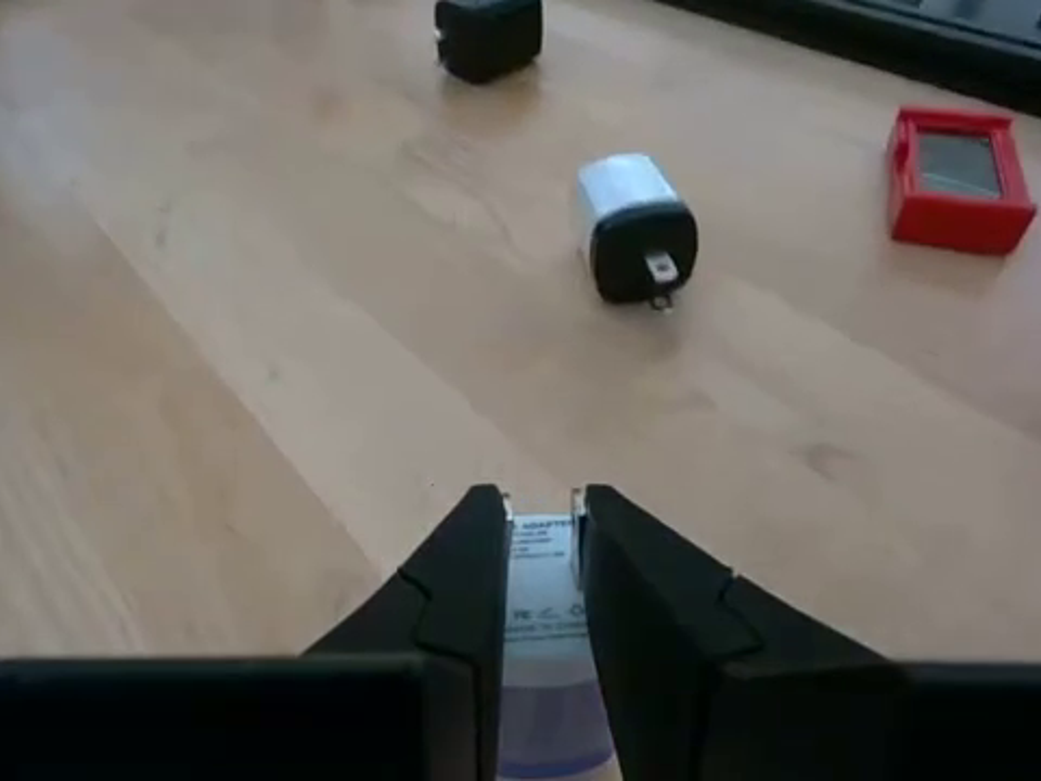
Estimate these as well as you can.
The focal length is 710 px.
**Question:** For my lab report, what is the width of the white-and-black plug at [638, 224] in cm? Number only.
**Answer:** 2.9

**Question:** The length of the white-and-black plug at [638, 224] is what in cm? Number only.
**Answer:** 4.5

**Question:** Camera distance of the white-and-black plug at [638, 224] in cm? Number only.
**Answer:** 19.1

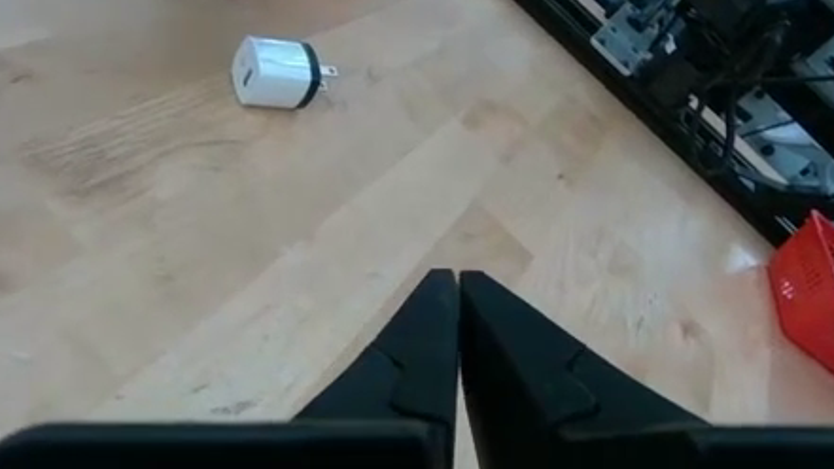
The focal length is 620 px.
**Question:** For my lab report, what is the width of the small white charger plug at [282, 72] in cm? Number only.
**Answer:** 4.7

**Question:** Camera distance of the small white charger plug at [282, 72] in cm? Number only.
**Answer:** 29.6

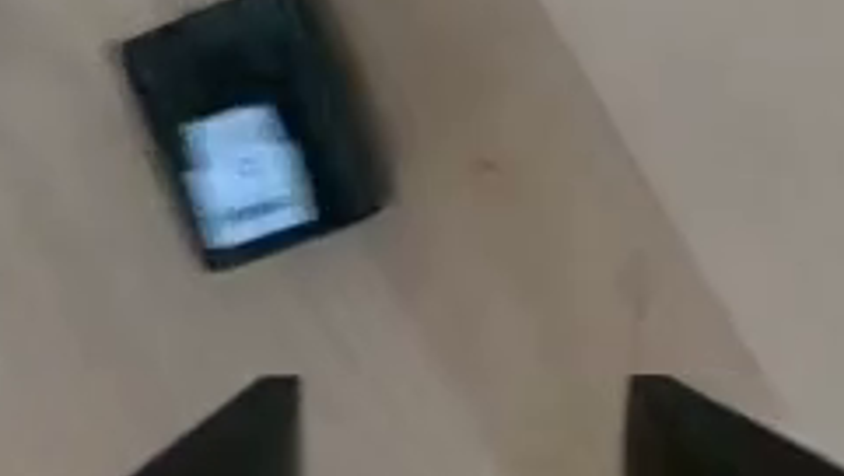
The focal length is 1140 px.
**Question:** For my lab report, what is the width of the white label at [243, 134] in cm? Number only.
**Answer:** 1.8

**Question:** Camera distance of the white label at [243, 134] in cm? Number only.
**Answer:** 16.7

